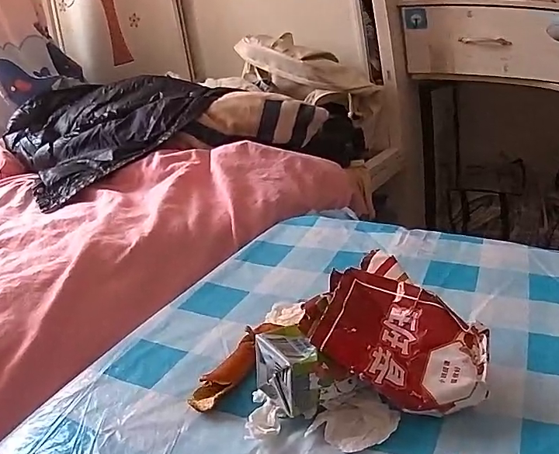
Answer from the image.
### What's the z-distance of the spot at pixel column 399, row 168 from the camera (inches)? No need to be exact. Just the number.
46

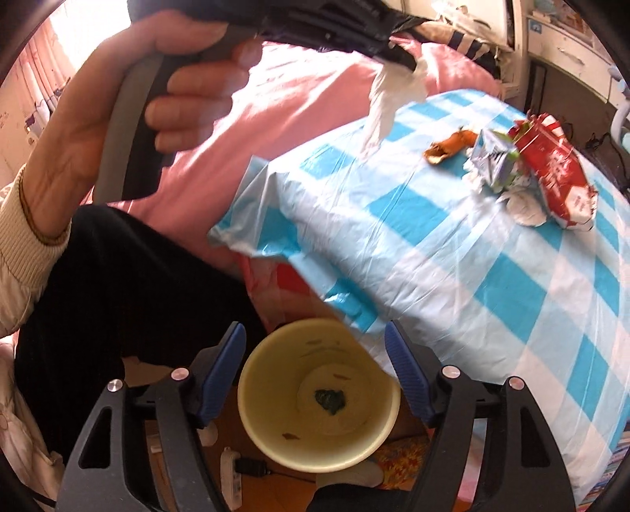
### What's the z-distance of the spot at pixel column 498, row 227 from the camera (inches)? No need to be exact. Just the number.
6

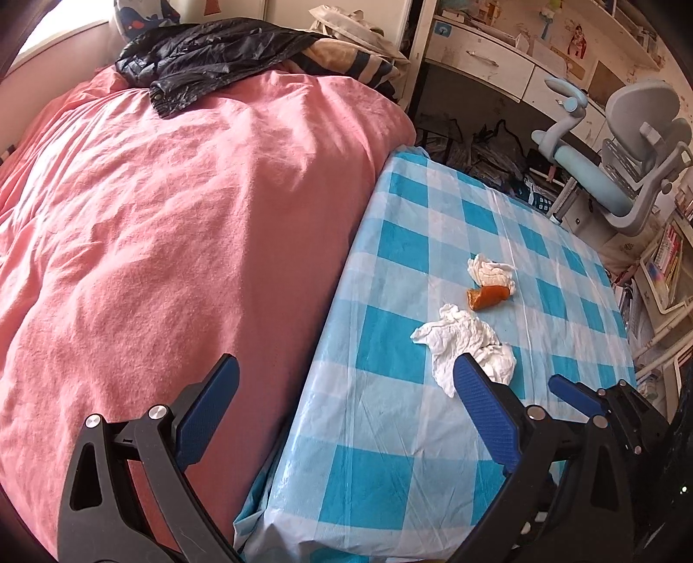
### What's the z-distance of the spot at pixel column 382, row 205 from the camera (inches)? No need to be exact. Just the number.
12

